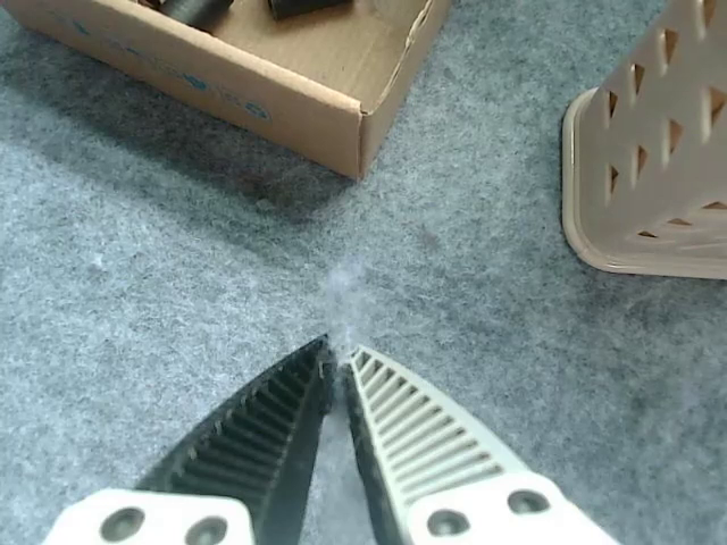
(1) Camera distance of the spot at [543, 66]?
a) 41.5 centimetres
b) 10.1 centimetres
c) 84.1 centimetres
d) 20.5 centimetres
Solution: d
(2) I'd like the distance from the camera to the spot at [108, 529].
a) 1.8 centimetres
b) 3.5 centimetres
c) 14.3 centimetres
d) 7.1 centimetres
Solution: d
(3) Does the spot at [132, 123] sit beyond the 36 centimetres mark from the camera?
a) Yes
b) No
Solution: b
(4) How far off is the spot at [451, 201] from whoever took this picture?
a) 39.5 centimetres
b) 4.6 centimetres
c) 9.4 centimetres
d) 19.3 centimetres
Solution: d
